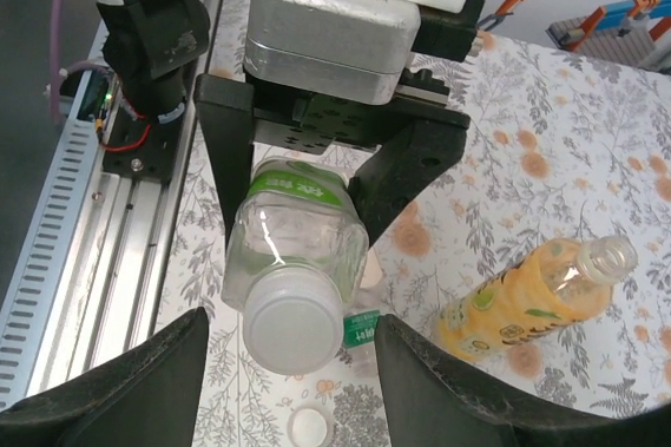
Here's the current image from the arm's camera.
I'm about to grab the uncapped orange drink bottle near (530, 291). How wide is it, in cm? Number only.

5.8

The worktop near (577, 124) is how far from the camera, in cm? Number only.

64.5

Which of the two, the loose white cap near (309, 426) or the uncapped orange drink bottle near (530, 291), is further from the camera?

loose white cap

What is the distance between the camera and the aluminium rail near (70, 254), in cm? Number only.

43.9

